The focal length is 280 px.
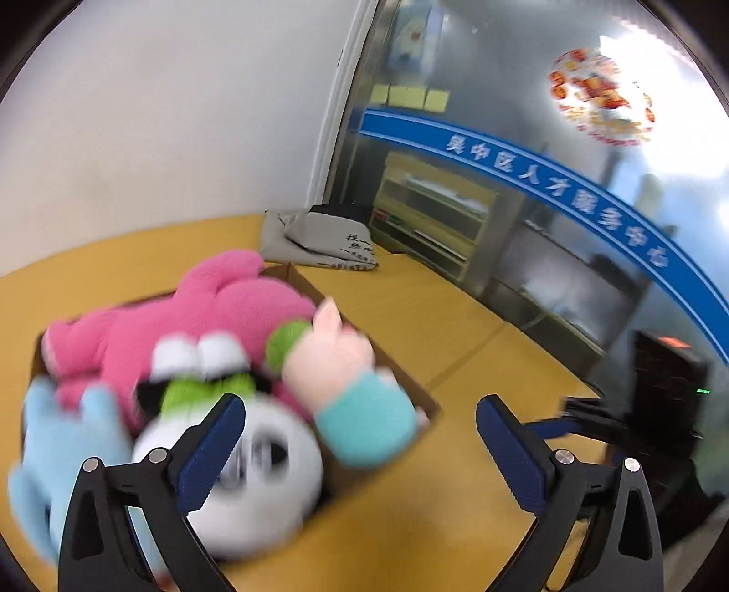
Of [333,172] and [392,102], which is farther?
[333,172]

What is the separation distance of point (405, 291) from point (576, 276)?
47.1 centimetres

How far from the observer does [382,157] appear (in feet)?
2.943

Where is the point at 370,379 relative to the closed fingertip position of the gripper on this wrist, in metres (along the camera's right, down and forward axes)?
(0.010, 0.028, 0.126)

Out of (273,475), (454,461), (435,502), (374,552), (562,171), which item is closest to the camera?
(273,475)

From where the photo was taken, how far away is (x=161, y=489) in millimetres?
48

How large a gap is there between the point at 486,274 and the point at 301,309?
0.633 metres

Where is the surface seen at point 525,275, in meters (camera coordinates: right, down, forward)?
(0.462, -0.104, 0.680)

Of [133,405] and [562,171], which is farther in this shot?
[562,171]

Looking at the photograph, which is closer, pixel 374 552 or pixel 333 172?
pixel 374 552

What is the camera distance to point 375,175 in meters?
0.941

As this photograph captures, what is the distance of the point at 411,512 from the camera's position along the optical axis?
0.248m

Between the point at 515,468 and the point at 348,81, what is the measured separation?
3.700ft

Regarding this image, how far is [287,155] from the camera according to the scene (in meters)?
0.828

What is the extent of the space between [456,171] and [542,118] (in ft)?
1.063

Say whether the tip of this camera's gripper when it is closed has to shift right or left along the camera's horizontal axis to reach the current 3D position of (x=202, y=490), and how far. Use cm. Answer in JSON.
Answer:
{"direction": "left", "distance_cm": 4.9}

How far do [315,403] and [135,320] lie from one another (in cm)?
21.0

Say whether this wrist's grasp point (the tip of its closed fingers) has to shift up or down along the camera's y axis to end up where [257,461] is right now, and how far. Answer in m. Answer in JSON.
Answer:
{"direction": "down", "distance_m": 0.067}

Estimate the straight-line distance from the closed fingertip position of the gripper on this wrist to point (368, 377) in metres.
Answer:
0.130

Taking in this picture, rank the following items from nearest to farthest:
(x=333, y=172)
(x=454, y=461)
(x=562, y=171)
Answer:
(x=454, y=461), (x=562, y=171), (x=333, y=172)

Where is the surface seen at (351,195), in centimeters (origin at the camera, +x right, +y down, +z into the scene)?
(-3.2, -46.6, 104.7)

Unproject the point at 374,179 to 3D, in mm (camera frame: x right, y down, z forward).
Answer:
(53, -492, 949)

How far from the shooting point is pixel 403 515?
244mm

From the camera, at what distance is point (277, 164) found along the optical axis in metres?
0.826

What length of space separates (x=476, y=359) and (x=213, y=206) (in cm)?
84.9

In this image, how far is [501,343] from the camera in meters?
0.585

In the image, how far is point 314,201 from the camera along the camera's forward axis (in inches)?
40.08
